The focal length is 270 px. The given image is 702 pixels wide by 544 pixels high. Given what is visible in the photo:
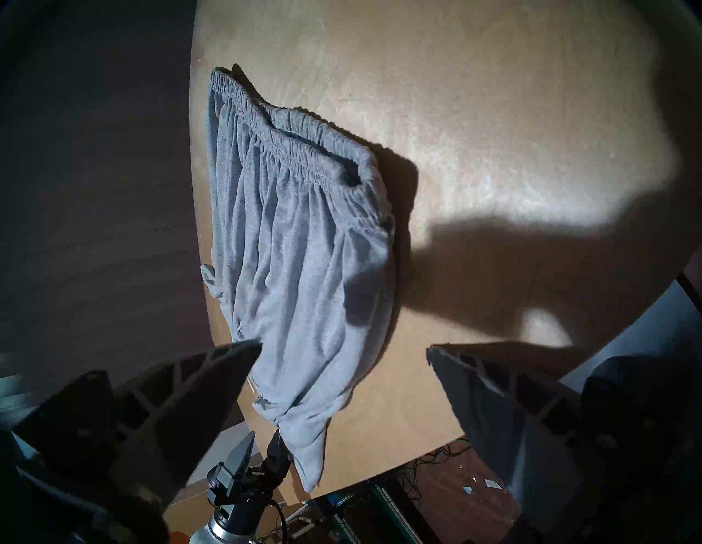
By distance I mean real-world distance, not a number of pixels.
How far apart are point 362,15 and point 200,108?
1.223 feet

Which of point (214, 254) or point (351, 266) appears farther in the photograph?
point (214, 254)

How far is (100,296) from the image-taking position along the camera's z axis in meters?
1.097

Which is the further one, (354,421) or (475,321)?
(354,421)

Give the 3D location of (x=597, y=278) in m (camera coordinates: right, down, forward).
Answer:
(0.071, 0.003, 0.065)

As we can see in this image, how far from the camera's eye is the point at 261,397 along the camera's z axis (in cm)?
41.6

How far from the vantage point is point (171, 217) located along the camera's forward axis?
3.574ft

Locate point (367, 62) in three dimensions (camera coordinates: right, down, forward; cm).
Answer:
(0.9, -9.3, 11.0)

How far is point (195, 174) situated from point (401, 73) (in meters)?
0.505

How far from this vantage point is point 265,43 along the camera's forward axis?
0.175 m

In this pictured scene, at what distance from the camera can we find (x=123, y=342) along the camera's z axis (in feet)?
4.427

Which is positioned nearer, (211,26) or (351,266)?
(351,266)

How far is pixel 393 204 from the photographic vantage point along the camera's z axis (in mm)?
120

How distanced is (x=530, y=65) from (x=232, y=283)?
35.8 cm

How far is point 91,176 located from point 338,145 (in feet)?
3.789

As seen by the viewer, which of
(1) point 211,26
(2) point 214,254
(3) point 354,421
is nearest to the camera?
(3) point 354,421

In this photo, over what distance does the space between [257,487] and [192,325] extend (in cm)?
148.1

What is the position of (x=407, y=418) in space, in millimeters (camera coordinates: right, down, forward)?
(35, 87, 148)

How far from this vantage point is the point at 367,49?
0.355 feet

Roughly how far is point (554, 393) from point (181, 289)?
5.321 feet

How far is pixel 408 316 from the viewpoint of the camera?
0.129 meters

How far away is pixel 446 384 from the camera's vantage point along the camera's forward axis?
0.100m

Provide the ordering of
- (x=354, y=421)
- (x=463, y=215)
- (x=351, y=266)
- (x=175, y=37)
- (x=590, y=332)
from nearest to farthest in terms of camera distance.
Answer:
(x=590, y=332)
(x=463, y=215)
(x=351, y=266)
(x=354, y=421)
(x=175, y=37)
